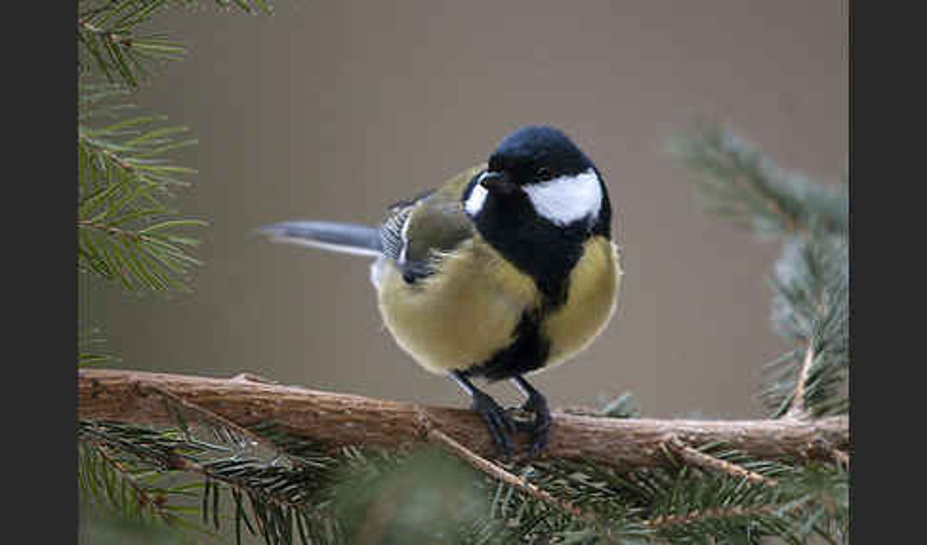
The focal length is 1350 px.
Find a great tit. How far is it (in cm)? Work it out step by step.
Position in the image: (491, 271)
Edge pixels: (380, 309), (609, 229)
Size in pixels = sqrt((609 - 380)^2 + (309 - 229)^2) = 243 px
True size: about 6.1 cm
Distance = focal length * true size / size in pixels = 1350 * 6.1 / 243 = 33.9 cm
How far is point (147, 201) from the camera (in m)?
0.271
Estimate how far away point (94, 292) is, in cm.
27.2
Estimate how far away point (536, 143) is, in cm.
33.0
